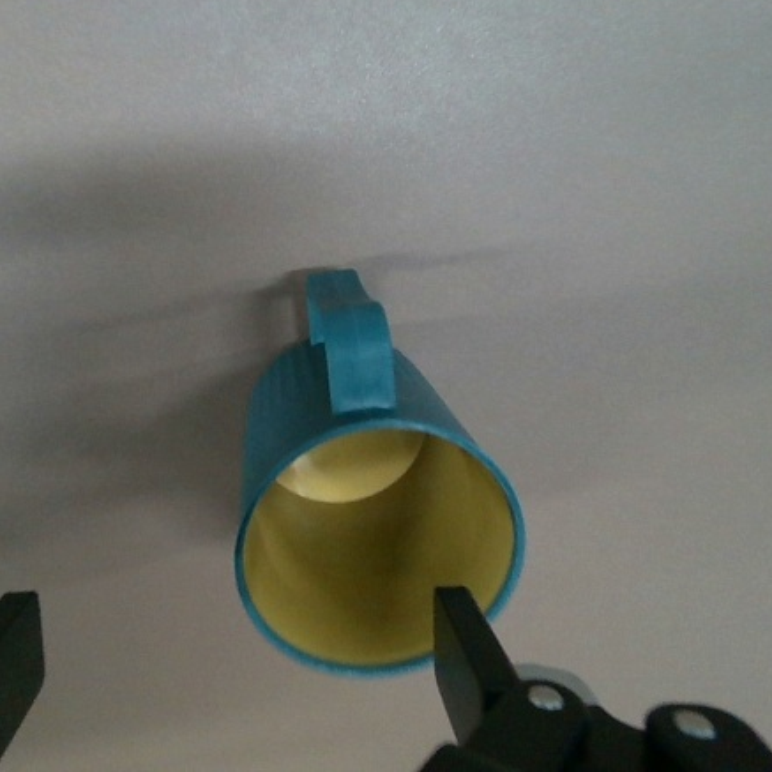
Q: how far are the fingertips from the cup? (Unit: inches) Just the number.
4.9

